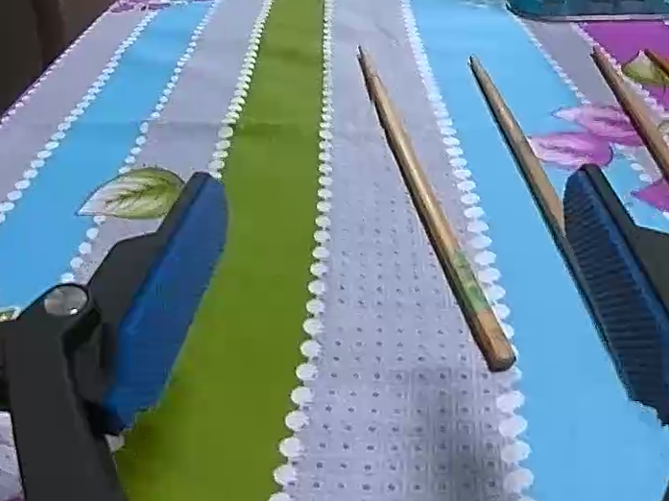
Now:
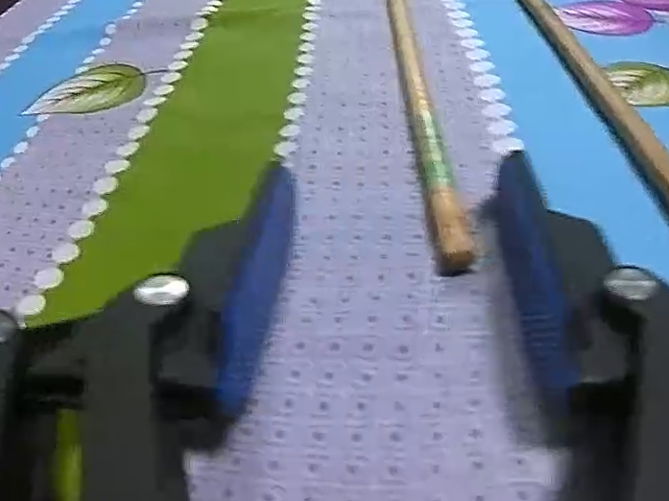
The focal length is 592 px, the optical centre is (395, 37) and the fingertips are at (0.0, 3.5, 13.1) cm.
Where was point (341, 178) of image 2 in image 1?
[366, 307]
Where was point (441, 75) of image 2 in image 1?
[439, 209]
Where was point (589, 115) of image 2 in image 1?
[560, 263]
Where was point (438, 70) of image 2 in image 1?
[438, 205]
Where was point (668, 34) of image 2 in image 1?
[624, 169]
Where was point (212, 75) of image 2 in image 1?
[246, 192]
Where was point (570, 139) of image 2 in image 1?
[540, 287]
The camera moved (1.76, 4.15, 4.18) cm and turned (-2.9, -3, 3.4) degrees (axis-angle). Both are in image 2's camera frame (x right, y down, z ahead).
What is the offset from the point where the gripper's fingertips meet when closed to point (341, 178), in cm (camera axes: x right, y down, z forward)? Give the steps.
Match in image 1: (366, 307)
Lens distortion: too large to triangulate
Depth ≈ 14.1 cm
Right of the camera = (x − centre x) × depth ÷ focal length = (341 − 395) × 14.1 ÷ 592 = -1.3 cm
Down from the camera = (y − centre y) × depth ÷ focal length = (178 − 37) × 14.1 ÷ 592 = 3.4 cm
Offset = (right, down, depth) − fingertips = (-1.3, 3.4, 14.1) − (0.0, 3.5, 13.1) = (-1.3, -0.1, 1.0) cm
Between the fingers? maybe
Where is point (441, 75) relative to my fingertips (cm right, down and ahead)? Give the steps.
Match in image 1: (439, 209)
Lens distortion: small
Without the rotation = (439, 209) rotated by (2.9, 3, -3.4) degrees = (479, 174)
Parallax in y = 174 − 75 = 99 px
Pixels from centre = 174 − 37 = 137 px
Depth = (focal length × move down − pixels from centre × move ahead) ÷ parallax = (592 × 4.15 − 137 × 4.18) ÷ 99 = (2456.8 − 572.66) ÷ 99 = 1884.14 ÷ 99 = 19.0 cm
Right of the camera = (x − centre x) × depth ÷ focal length = (441 − 395) × 19.0 ÷ 592 = 1.5 cm
Down from the camera = (y − centre y) × depth ÷ focal length = (75 − 37) × 19.0 ÷ 592 = 1.2 cm
Offset = (right, down, depth) − fingertips = (1.5, 1.2, 19.0) − (0.0, 3.5, 13.1) = (1.5, -2.3, 5.9) cm
Between the fingers? no
